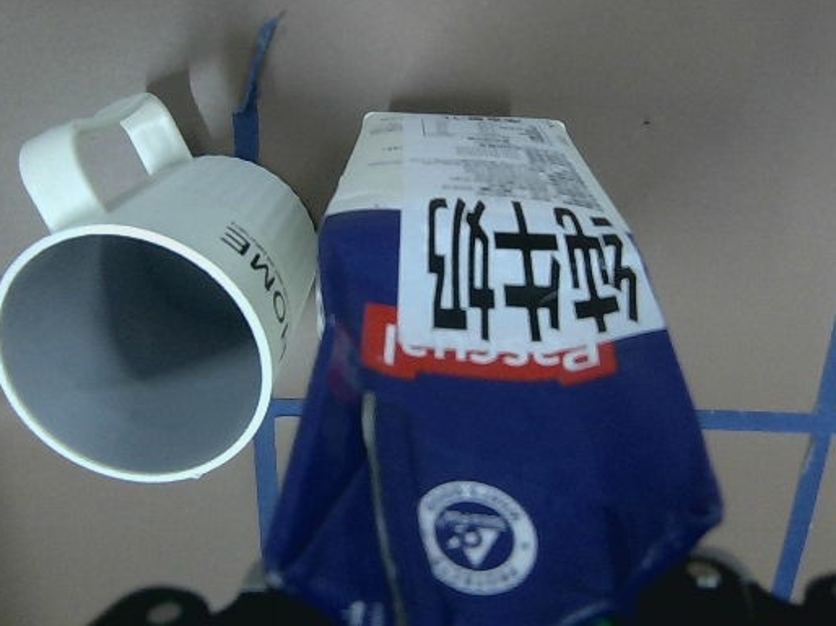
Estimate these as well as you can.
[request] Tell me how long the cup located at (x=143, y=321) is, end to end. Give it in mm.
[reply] around 114 mm
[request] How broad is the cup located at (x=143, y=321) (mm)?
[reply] I'd estimate 76 mm.
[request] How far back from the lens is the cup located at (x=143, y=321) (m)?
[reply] About 0.285 m.
